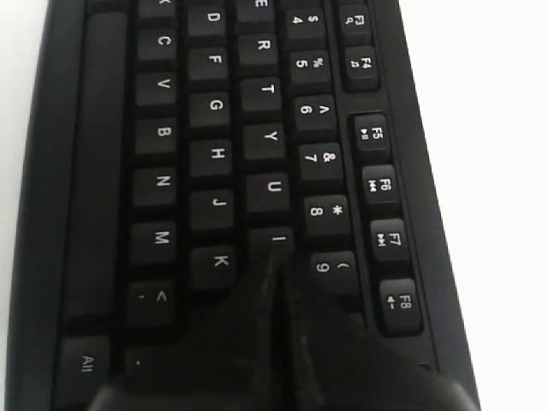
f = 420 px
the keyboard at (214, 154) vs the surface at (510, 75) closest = keyboard at (214, 154)
